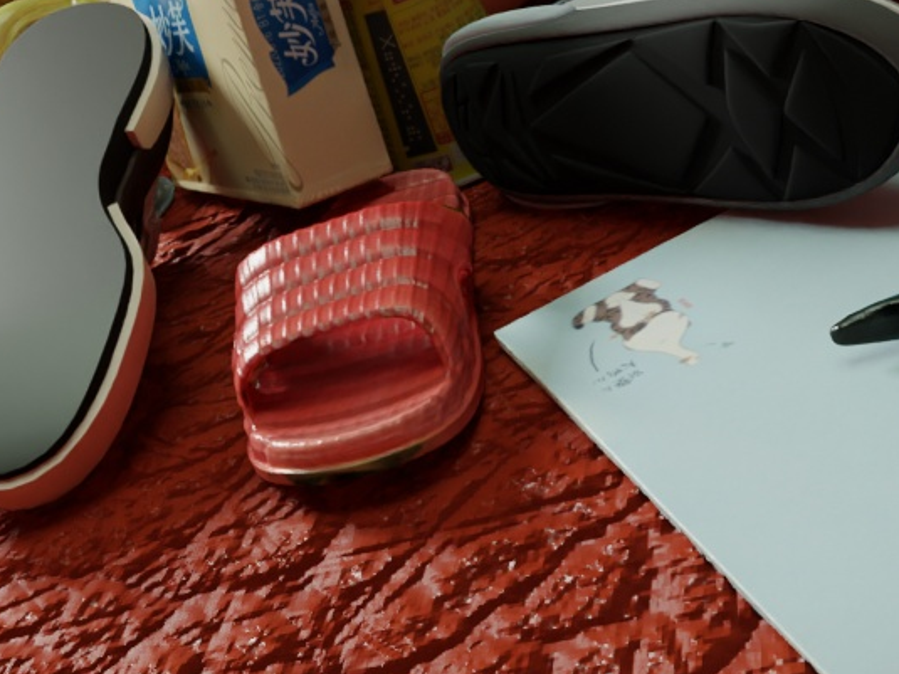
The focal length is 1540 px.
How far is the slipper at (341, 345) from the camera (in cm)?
64.1
